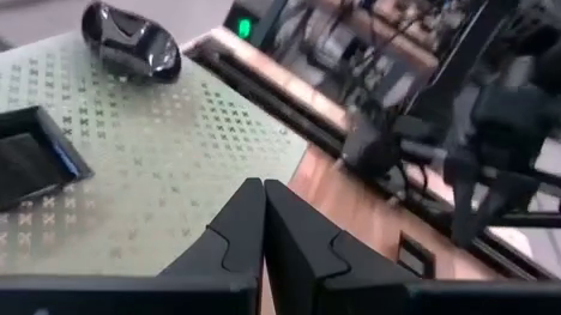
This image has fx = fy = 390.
left or right from the fingertips to the small square black plate at pixel <10, 155>: left
the small square black plate at pixel <10, 155> forward offset from the gripper tips along the tool axis (cm): 9.6
